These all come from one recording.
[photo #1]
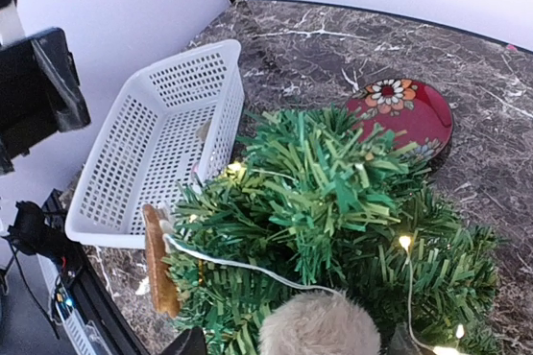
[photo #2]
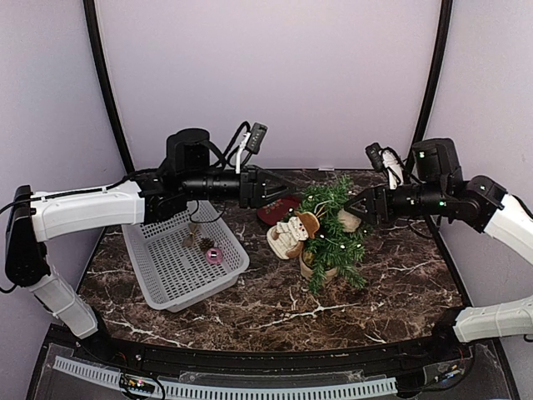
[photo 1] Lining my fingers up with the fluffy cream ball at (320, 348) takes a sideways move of 0.8 cm right.
